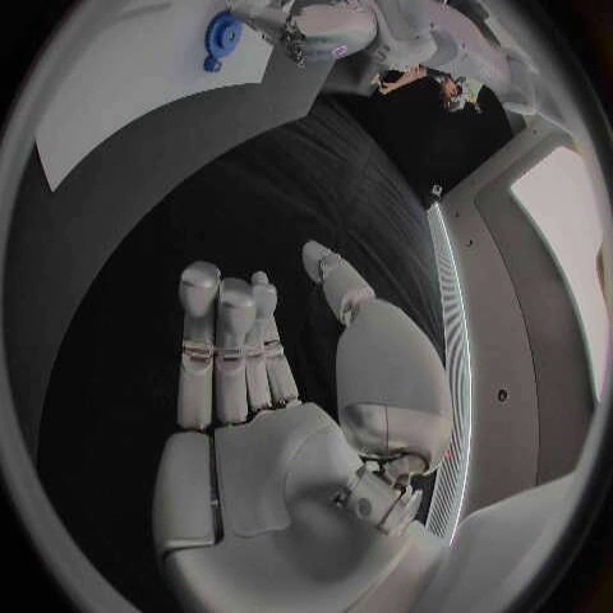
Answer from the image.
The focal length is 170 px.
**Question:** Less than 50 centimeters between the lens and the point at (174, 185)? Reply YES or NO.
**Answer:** YES.

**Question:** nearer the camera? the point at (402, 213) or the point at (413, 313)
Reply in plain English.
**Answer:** The point at (413, 313) is closer.

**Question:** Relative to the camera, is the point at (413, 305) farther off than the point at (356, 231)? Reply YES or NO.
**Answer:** YES.

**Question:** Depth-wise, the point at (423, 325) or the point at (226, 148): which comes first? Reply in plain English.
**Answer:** The point at (226, 148) is closest.

